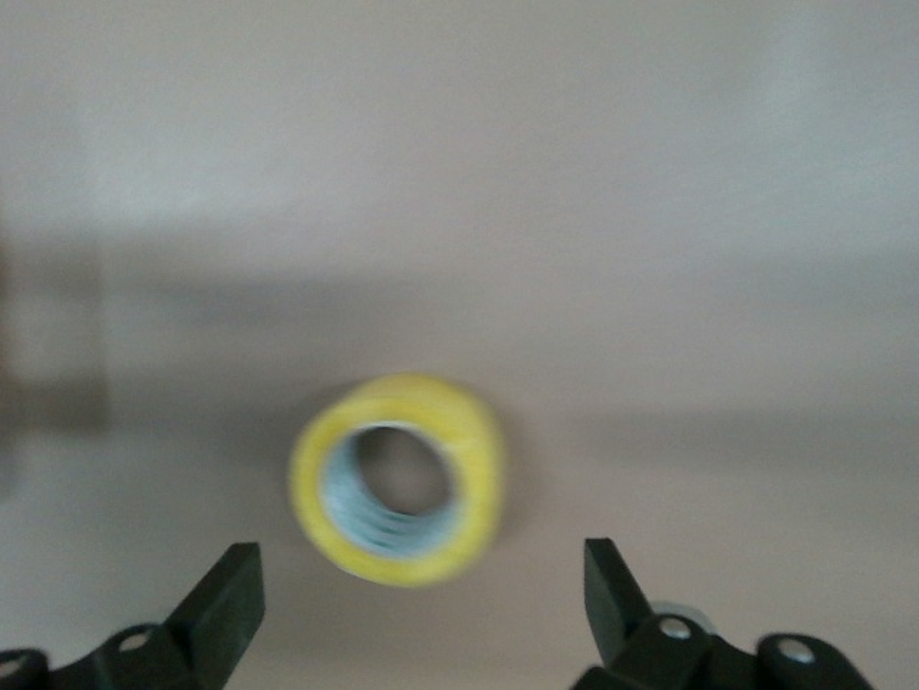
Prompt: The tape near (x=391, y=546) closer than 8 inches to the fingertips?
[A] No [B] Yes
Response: [B] Yes

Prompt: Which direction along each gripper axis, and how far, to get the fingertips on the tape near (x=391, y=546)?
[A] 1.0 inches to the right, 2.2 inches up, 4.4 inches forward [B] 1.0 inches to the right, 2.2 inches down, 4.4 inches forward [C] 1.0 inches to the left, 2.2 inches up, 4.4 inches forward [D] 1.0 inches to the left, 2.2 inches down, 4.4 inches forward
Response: [D] 1.0 inches to the left, 2.2 inches down, 4.4 inches forward

